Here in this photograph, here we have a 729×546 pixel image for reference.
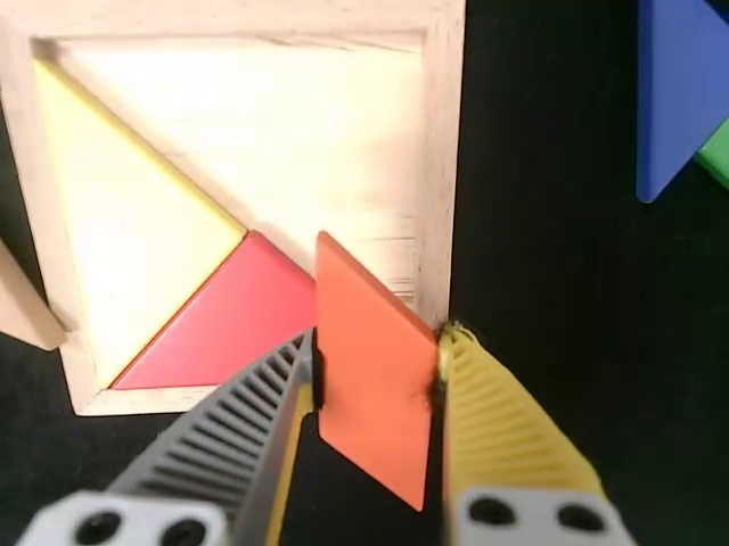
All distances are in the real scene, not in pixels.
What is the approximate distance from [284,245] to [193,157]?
0.035 m

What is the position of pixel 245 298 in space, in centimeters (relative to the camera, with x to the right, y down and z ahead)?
(-3.2, 1.0, 15.3)

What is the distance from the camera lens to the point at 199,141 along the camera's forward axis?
0.465 feet

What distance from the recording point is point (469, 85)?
14.0cm

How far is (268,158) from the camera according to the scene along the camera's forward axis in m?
0.144

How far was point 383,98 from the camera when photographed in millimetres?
139

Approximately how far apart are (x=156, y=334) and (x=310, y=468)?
2.75 inches

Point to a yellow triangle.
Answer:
(125,238)

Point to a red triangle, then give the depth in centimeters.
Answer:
(229, 319), 15.5 centimeters

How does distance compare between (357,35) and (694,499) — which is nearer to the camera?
(357,35)

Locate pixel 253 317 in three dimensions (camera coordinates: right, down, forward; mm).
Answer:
(-30, 15, 155)

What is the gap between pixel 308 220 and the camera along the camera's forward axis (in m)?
0.150

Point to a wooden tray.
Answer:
(441, 137)

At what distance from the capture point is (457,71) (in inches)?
5.37

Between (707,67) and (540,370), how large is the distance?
98 mm

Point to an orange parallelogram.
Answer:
(375, 388)

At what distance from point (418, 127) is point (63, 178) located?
0.097m

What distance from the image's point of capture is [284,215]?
14.9 cm

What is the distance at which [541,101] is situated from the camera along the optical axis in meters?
0.142

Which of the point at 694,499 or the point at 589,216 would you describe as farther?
the point at 694,499
